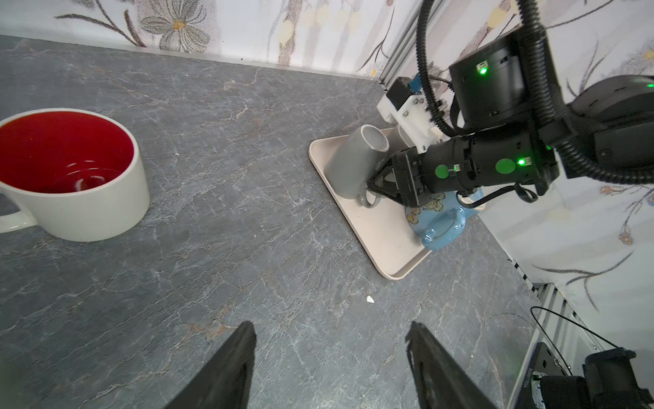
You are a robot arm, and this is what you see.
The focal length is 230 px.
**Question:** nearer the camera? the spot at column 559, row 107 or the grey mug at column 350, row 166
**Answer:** The spot at column 559, row 107

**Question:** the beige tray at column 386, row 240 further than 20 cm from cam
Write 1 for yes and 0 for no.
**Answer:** 1

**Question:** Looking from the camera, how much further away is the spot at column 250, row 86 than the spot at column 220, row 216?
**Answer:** 14.7 cm

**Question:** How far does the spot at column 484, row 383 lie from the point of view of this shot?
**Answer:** 34.6 cm

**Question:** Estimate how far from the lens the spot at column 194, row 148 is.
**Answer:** 32.0 cm

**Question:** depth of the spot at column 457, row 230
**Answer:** 35.7 cm

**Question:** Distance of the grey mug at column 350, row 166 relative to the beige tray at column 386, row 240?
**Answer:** 13.7 cm

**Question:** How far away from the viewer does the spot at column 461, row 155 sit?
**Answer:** 24.1 cm

